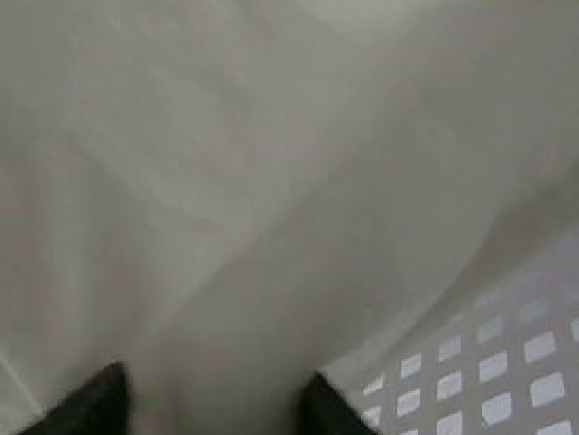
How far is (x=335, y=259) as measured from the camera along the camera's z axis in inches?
7.15

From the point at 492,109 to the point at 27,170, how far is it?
148 millimetres

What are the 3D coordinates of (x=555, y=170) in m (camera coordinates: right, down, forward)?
(0.071, -0.012, 0.208)

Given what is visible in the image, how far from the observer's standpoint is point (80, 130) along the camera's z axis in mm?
239

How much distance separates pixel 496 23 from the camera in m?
0.194

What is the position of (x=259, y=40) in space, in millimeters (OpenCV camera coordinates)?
(-9, -50, 216)

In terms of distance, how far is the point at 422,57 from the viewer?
19.8 centimetres

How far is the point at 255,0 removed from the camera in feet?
0.708

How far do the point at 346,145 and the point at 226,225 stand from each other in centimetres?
4.1

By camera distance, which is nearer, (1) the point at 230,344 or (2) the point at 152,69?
(1) the point at 230,344

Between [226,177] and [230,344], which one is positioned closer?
[230,344]

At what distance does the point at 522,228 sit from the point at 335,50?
0.236ft

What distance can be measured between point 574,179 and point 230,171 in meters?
0.095

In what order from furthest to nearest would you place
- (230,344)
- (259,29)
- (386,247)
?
(259,29) > (386,247) > (230,344)

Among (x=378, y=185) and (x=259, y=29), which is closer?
(x=378, y=185)

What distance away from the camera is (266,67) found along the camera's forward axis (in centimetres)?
21.6

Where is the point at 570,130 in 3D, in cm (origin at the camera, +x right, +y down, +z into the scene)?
(7.5, -2.3, 20.6)

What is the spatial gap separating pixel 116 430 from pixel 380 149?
105 mm

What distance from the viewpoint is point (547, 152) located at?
207 mm

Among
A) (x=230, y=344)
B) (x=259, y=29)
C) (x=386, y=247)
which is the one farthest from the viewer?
(x=259, y=29)

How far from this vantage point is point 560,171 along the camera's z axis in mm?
208

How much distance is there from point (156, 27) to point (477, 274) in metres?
0.119

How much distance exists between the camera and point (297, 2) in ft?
0.697
